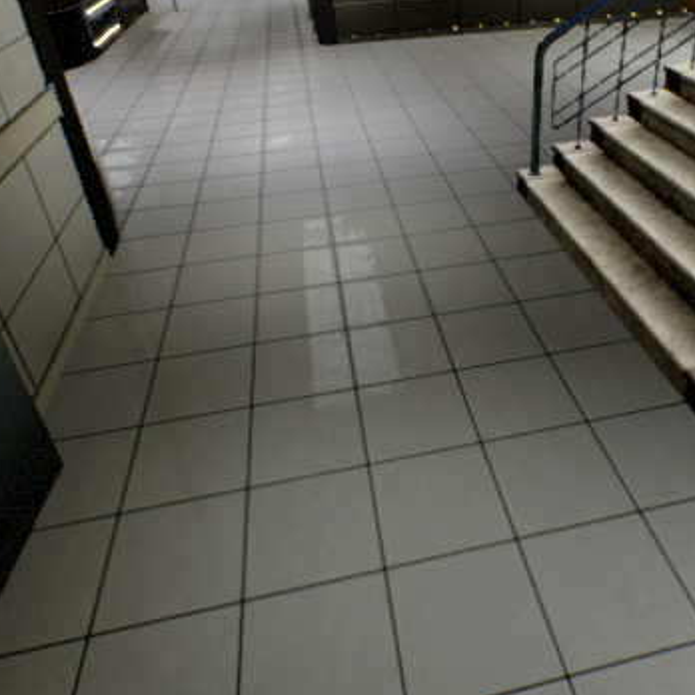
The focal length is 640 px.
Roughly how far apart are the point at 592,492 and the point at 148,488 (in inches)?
72.1

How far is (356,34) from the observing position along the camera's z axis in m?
9.50

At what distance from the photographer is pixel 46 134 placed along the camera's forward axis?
381 cm

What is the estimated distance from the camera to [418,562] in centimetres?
244

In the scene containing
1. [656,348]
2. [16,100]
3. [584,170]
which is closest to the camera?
[656,348]

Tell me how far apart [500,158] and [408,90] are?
2.44 m

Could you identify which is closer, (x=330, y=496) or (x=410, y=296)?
(x=330, y=496)

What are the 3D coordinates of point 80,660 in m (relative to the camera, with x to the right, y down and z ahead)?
(-0.83, 0.99, 2.38)

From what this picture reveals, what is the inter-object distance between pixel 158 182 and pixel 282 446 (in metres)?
3.49

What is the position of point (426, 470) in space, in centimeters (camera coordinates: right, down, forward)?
(35, 51, 277)

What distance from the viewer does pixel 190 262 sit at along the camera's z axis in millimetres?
4453

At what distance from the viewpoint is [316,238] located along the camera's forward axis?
179 inches

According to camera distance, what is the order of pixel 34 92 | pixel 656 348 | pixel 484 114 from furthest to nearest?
pixel 484 114
pixel 34 92
pixel 656 348

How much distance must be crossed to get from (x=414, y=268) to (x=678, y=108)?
219 cm

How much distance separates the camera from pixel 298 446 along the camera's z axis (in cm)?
299

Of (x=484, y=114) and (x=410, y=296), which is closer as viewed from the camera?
(x=410, y=296)

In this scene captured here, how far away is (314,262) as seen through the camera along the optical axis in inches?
168

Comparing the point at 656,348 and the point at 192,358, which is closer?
the point at 656,348

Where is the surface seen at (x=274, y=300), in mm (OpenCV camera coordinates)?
(-413, -303, 3958)

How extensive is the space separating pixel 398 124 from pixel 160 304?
3429 millimetres

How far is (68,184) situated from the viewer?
406 centimetres

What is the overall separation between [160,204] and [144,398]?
2.38 meters

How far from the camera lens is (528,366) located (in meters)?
3.19
